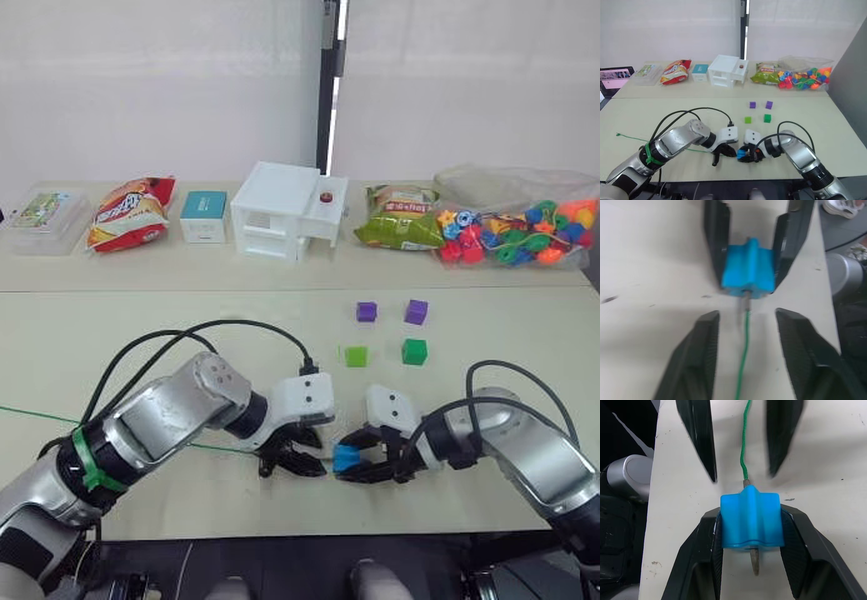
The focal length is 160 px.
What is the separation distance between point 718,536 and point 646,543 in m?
0.064

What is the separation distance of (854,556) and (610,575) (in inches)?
11.29

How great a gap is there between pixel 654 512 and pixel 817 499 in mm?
109

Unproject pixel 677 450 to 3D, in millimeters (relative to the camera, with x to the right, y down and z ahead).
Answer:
(-46, -40, 136)

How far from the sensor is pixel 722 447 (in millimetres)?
126

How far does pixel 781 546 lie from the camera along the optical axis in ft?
0.248

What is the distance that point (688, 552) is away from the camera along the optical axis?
0.062 m

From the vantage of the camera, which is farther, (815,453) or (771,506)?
(815,453)

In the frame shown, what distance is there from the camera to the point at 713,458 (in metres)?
0.094

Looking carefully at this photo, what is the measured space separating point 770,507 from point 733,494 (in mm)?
20

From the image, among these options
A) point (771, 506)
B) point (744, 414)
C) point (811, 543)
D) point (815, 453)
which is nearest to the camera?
point (811, 543)

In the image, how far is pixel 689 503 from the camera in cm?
11.4

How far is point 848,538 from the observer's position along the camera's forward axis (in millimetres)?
86

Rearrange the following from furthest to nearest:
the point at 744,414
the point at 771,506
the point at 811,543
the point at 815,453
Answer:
the point at 744,414 → the point at 815,453 → the point at 771,506 → the point at 811,543

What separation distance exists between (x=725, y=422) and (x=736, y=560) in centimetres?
10.9

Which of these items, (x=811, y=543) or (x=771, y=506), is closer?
(x=811, y=543)

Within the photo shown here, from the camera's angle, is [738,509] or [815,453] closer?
[738,509]

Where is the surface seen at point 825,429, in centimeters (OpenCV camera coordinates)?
(6.5, -4.9, 11.4)

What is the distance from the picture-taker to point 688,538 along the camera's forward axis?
0.068m

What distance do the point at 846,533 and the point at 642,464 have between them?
1.058 ft

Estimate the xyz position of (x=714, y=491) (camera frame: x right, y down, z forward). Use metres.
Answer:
(-0.013, -0.005, 0.113)

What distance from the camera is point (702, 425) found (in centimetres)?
8.0

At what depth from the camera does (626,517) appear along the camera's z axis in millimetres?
265
